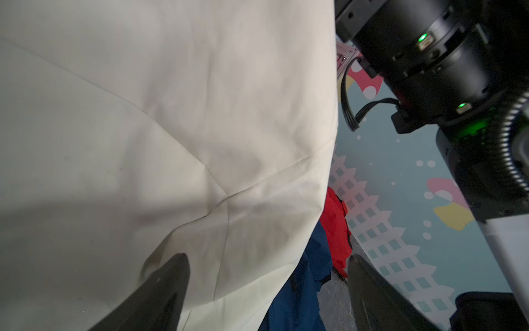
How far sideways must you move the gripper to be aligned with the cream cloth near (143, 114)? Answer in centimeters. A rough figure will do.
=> 7 cm left to line up with the cream cloth near (143, 114).
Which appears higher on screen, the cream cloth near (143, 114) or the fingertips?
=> The cream cloth near (143, 114) is higher in the image.
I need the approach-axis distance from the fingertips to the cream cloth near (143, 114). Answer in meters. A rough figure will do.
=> 0.05 m forward.
